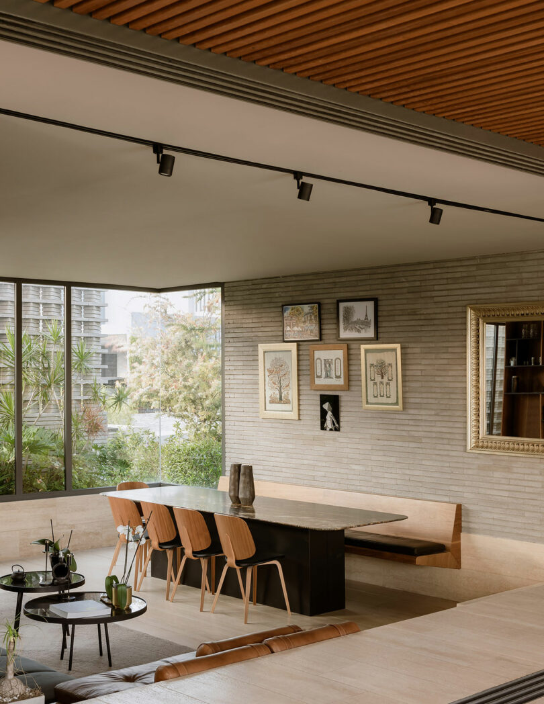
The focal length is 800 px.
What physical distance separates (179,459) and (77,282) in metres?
2.51

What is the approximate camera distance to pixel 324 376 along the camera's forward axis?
27.1 ft

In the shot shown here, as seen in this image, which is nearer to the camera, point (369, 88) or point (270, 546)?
point (369, 88)

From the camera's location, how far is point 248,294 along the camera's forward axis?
29.9 ft

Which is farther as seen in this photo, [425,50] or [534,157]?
[534,157]

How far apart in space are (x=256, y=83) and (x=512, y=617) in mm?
2608

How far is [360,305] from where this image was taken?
7.95m

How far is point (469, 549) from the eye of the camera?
7.02m

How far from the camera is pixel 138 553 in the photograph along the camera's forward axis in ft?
25.8

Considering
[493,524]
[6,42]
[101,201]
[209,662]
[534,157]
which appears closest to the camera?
[6,42]

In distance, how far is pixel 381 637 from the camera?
3.25 meters

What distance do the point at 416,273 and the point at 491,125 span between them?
3.88 m

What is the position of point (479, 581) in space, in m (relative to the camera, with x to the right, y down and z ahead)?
(1.79, 1.99, 6.95)

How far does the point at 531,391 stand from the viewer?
21.6 feet

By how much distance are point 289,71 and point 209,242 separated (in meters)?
3.60

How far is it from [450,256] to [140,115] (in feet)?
14.8

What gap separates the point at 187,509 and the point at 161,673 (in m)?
3.89

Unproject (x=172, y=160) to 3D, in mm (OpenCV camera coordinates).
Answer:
(-437, -841, 3520)

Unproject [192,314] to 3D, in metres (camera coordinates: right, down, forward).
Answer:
(-0.99, -0.47, 9.94)

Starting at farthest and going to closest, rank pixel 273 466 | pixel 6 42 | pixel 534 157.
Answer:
pixel 273 466 > pixel 534 157 > pixel 6 42

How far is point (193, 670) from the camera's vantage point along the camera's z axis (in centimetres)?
293

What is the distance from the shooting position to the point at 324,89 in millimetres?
3053

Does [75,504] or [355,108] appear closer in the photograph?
[355,108]
